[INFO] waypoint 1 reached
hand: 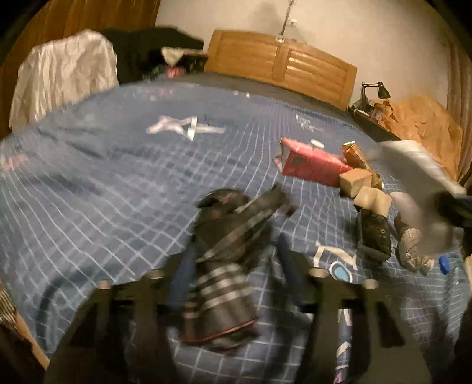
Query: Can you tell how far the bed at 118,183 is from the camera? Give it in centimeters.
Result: 16.3 cm
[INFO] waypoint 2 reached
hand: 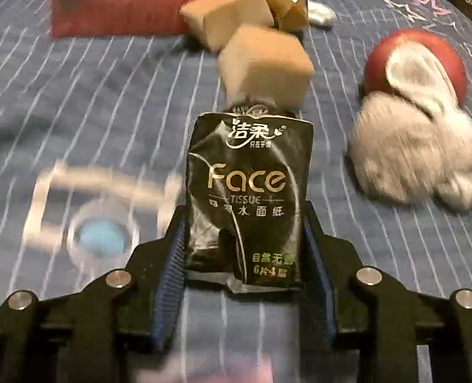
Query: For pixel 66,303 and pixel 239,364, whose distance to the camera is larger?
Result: pixel 239,364
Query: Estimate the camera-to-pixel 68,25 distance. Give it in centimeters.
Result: 18.2 cm
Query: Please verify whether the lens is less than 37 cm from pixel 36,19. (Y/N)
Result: Y
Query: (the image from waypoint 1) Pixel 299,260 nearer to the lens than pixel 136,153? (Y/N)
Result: Y
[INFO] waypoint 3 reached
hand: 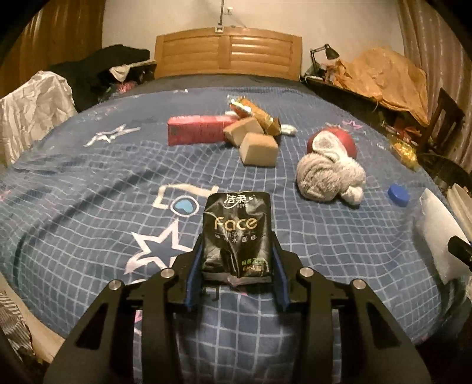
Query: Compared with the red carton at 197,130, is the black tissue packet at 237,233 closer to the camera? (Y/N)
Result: Y
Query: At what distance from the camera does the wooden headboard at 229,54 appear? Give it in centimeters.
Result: 139.0 cm
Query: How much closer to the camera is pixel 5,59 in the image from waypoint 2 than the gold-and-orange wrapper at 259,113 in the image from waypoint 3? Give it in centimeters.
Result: 11.4 cm
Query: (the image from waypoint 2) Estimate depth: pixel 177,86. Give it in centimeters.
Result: 18.3 cm
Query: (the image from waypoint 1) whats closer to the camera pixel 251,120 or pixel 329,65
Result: pixel 251,120
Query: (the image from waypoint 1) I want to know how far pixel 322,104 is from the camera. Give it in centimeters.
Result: 129.5 cm
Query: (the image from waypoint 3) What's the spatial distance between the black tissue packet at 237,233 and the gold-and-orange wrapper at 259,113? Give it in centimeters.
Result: 23.2 cm
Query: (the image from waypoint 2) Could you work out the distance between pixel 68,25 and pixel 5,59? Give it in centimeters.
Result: 4.9 cm
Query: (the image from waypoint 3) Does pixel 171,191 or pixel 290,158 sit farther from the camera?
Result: pixel 290,158
